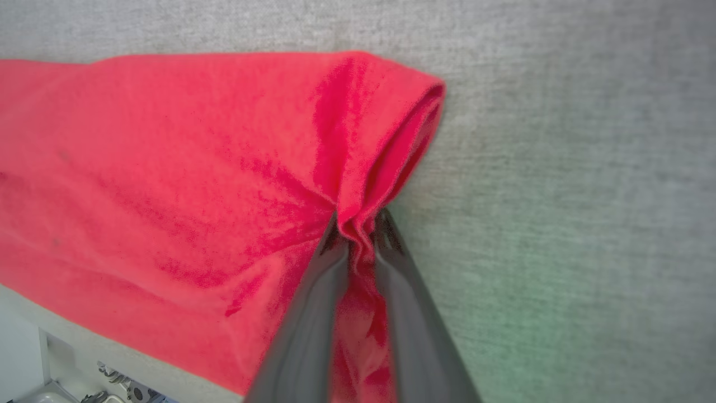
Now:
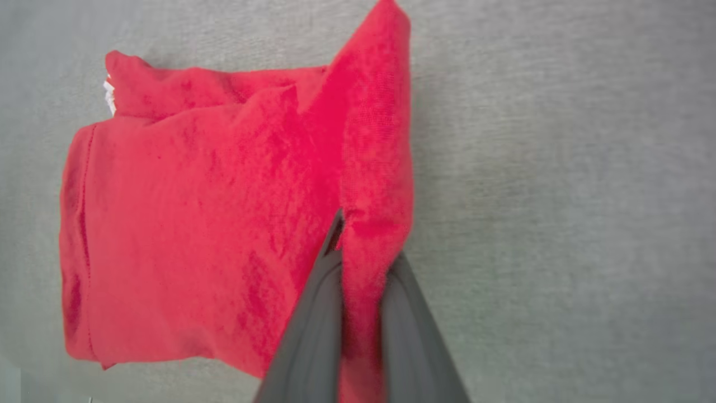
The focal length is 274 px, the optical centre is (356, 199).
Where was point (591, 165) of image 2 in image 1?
out of view
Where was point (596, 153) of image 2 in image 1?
out of view
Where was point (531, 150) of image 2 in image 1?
out of view
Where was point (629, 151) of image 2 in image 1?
out of view
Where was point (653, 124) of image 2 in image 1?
out of view
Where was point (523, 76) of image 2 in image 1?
out of view
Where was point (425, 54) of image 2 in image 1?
out of view
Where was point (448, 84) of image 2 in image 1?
out of view
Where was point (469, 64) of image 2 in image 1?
out of view
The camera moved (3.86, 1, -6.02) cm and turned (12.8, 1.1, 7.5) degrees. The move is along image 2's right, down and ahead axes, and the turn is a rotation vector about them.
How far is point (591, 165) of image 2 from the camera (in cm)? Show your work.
Match in image 1: out of view, so can't triangulate
Depth: about 11.3 cm
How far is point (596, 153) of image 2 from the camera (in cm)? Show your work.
Match in image 1: out of view, so can't triangulate
Depth: about 11.3 cm
